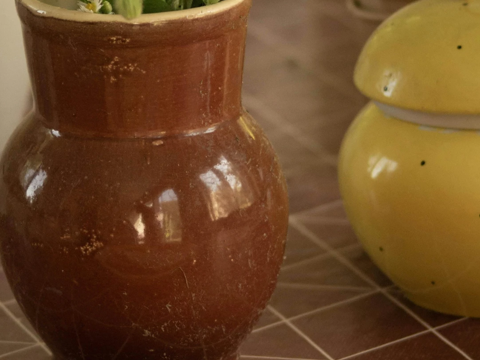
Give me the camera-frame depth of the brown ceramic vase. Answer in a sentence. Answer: It's roughly 672 mm from the lens.
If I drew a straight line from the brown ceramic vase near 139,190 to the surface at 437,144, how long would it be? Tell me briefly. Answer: Estimated: 151 mm.
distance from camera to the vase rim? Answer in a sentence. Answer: That's 652 mm.
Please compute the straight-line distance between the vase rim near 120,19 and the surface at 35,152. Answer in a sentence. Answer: I get 71 mm.
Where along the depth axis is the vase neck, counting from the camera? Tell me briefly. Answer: 663 mm from the camera.
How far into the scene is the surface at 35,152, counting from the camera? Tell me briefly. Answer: Maybe 694 mm.
